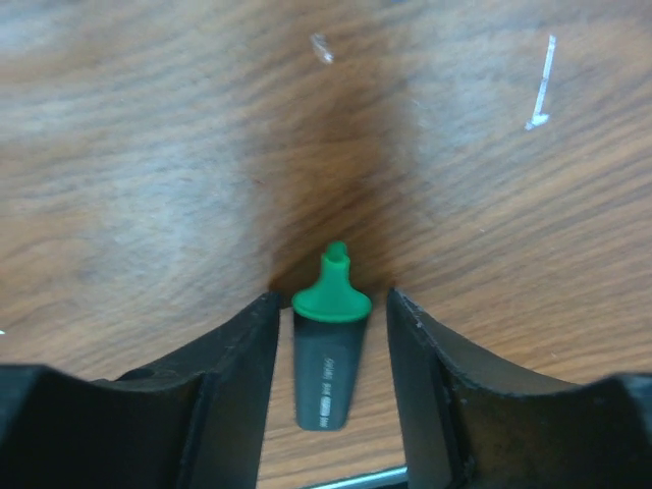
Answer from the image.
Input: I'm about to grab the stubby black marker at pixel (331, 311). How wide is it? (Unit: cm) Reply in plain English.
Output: For the stubby black marker at pixel (331, 311), the width is 2.6 cm.
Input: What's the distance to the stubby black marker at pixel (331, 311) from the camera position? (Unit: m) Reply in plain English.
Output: In camera coordinates, the stubby black marker at pixel (331, 311) has a depth of 0.143 m.
